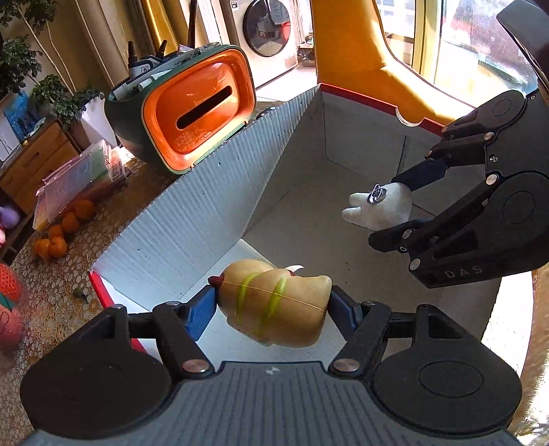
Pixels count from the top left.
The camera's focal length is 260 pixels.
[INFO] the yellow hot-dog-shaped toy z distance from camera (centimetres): 12.4
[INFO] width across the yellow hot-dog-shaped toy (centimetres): 4.1
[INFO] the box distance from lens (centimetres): 27.3
